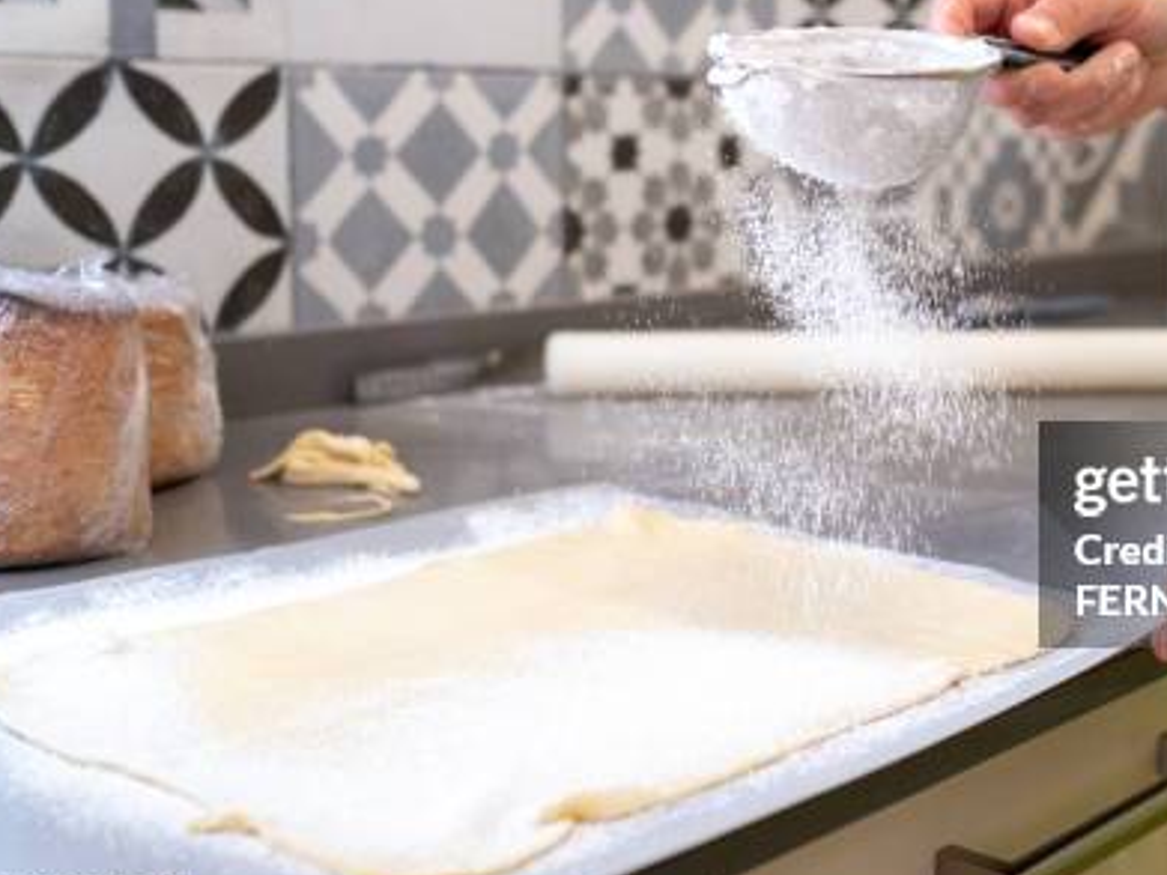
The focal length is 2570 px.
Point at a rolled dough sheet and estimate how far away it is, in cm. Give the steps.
Location: (514, 688)
Edges: (4, 724), (1034, 616)
Size in the image = sqrt((1034 - 4)**2 + (724 - 616)**2) = 1036 px
Physical size ~ 41.4 cm
Depth = focal length * physical size / size in the image = 2570 * 41.4 / 1036 = 102.7 cm
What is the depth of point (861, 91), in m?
1.198
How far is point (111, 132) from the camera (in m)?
1.370
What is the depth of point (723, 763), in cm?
96.8
